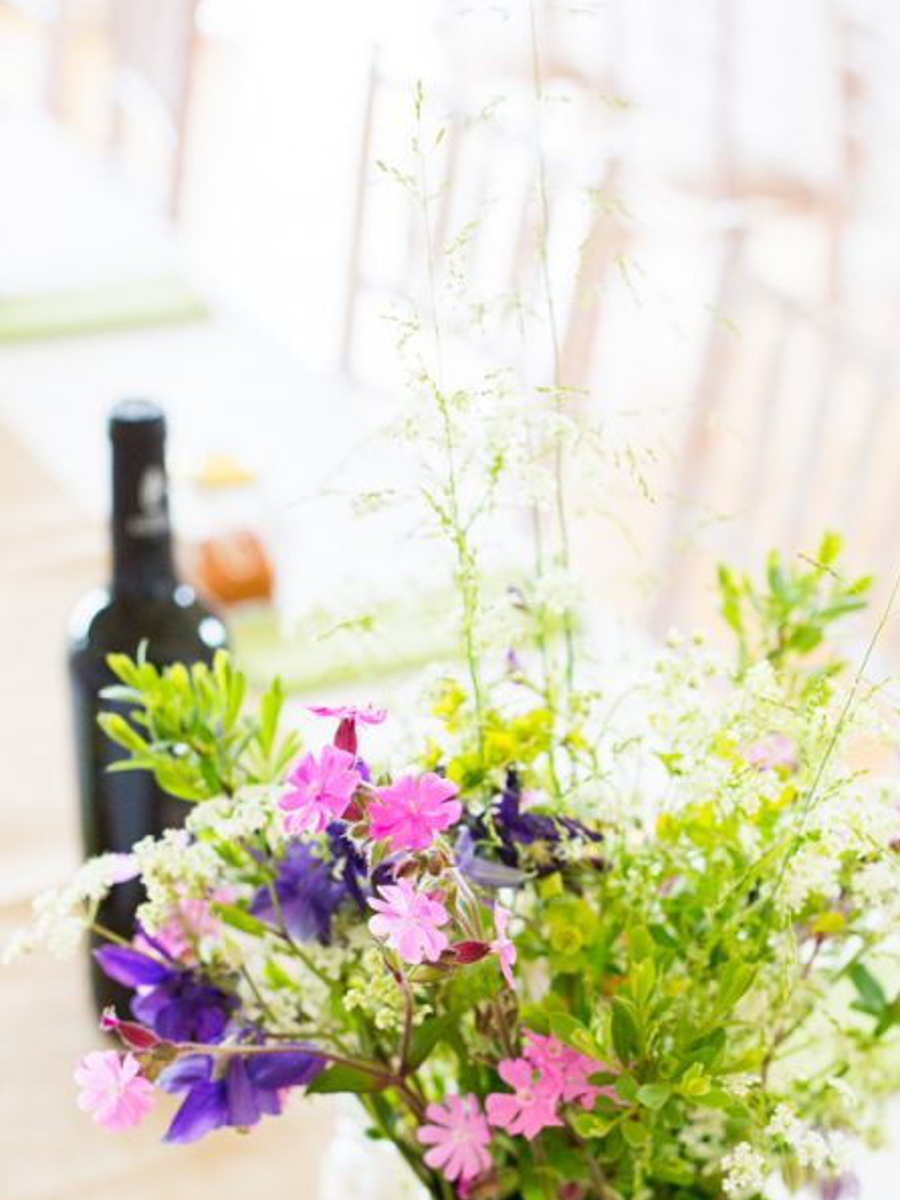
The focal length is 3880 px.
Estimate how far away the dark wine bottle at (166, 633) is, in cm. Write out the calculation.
Endpoints: (147, 404), (97, 1015)
Real size ≈ 32.1 cm
Apparent size = √((147 − 97)² + (1015 − 404)²) = 613 px
Distance from the camera = focal length × real size / apparent size = 3880 × 32.1 / 613 = 203.2 cm
